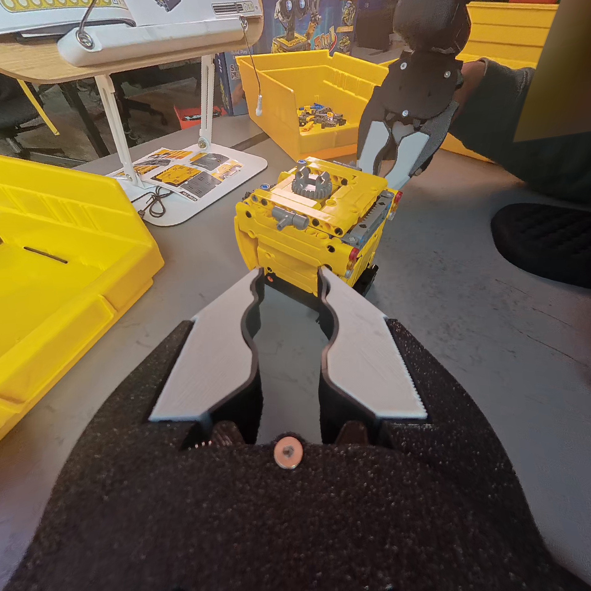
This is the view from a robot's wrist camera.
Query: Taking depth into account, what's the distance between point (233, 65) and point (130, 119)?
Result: 267.9 centimetres
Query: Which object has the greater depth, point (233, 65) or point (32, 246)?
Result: point (233, 65)
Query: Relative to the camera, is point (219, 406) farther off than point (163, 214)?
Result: no
